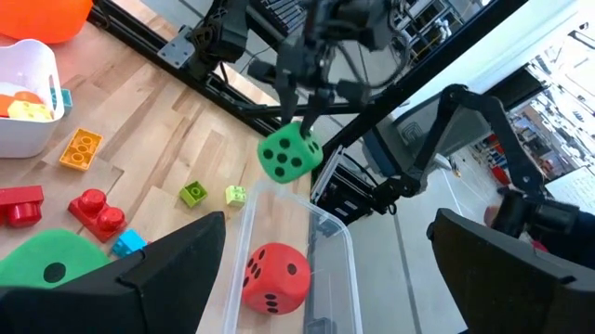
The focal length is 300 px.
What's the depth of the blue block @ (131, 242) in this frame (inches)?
14.6 inches

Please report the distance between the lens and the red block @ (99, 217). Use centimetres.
36.4 centimetres

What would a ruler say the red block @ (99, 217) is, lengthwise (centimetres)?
6.2 centimetres

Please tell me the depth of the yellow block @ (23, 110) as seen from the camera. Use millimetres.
346 millimetres

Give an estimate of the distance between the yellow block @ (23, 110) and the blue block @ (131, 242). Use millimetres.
196 millimetres

